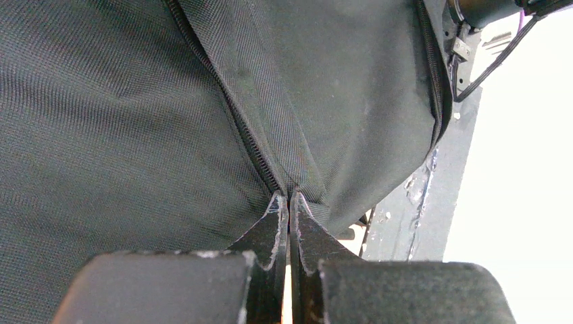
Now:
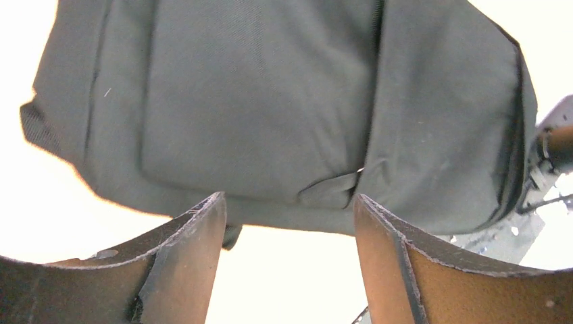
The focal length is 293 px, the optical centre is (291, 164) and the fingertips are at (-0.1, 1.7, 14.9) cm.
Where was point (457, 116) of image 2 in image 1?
[354, 38]
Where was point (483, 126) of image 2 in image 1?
[387, 34]
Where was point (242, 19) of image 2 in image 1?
out of view
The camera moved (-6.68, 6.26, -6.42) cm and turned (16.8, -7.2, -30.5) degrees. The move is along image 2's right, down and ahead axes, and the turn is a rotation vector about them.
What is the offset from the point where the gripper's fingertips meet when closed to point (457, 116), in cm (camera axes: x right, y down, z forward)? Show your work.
In image 1: (354, 38)
Lens distortion: small
Without the rotation = (354, 38) rotated by (-16.8, 7.2, 30.5) degrees = (421, 181)
Disparity in y = 181 - 116 = 65 px
Pixels from centre = 181 - 164 = 17 px
Depth = (focal length * move down - pixels from centre * move ahead) / disparity = (293 * 6.26 - 17 * (-6.42)) / 65 = (1834.18 - (-109.14)) / 65 = 1943.32 / 65 = 29.9 cm
Right of the camera ~ 17.1 cm
Down from the camera ~ -5.0 cm
From the fingertips = (right, down, depth) - fingertips = (17.1, -5.0, 29.9) - (-0.1, 1.7, 14.9) = (17.2, -6.7, 15.0) cm
Between the fingers? no
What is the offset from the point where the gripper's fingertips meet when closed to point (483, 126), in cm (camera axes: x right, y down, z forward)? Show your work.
In image 1: (387, 34)
Lens distortion: small
Without the rotation = (387, 34) rotated by (-16.8, 7.2, 30.5) degrees = (453, 194)
Disparity in y = 194 - 126 = 68 px
Pixels from centre = 194 - 164 = 30 px
Depth = (focal length * move down - pixels from centre * move ahead) / disparity = (293 * 6.26 - 30 * (-6.42)) / 68 = (1834.18 - (-192.6)) / 68 = 2026.78 / 68 = 29.8 cm
Right of the camera ~ 19.8 cm
Down from the camera ~ -3.9 cm
From the fingertips = (right, down, depth) - fingertips = (19.8, -3.9, 29.8) - (-0.1, 1.7, 14.9) = (19.9, -5.6, 14.9) cm
Between the fingers? no
